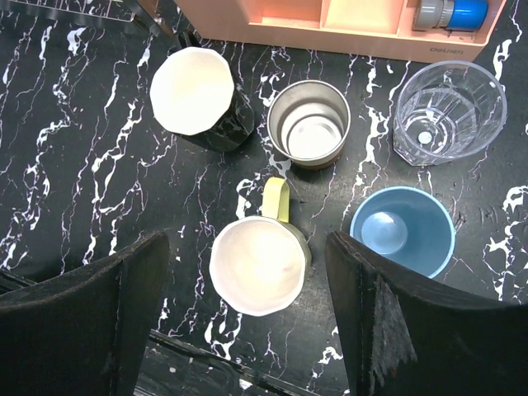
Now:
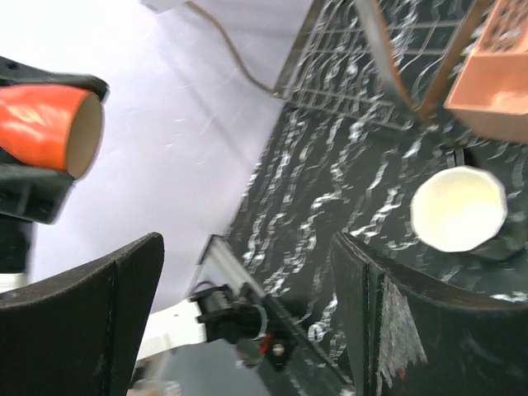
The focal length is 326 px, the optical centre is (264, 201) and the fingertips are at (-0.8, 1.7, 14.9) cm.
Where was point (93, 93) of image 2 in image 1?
out of view
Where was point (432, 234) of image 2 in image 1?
[174, 120]
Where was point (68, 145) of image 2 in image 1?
out of view
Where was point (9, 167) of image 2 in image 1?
out of view
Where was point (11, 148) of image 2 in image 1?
out of view
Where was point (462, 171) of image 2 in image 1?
[192, 51]
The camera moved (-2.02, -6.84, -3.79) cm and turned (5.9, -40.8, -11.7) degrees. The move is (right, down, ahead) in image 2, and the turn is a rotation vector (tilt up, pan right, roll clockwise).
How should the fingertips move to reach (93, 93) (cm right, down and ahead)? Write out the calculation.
In image 1: out of view, so can't triangulate
Depth by eye ≈ 22.4 cm
Right of the camera ≈ -11.9 cm
Down from the camera ≈ -7.5 cm
From the fingertips = (right, down, depth) - fingertips = (-11.9, -7.5, 22.4) - (-0.8, 1.7, 14.9) = (-11.1, -9.2, 7.5) cm
Between the fingers? no
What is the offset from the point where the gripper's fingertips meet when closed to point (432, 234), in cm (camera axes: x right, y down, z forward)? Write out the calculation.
In image 1: (174, 120)
Lens distortion: small
Corrected for the turn = (174, 120) rotated by (-5.9, 40.8, 11.7) degrees = (433, 159)
Parallax in y = 159 - 234 = -75 px
Pixels from centre = 159 - 201 = -42 px
Depth = (focal length * move down - pixels from centre * move ahead) / parallax = (326 * (-6.84) - (-42) * (-3.79)) / (-75) = (-2229.84 - 159.18) / (-75) = -2389.02 / (-75) = 31.9 cm
Right of the camera ≈ 16.6 cm
Down from the camera ≈ 3.3 cm
From the fingertips = (right, down, depth) - fingertips = (16.6, 3.3, 31.9) - (-0.8, 1.7, 14.9) = (17.4, 1.6, 17.0) cm
Between the fingers? no
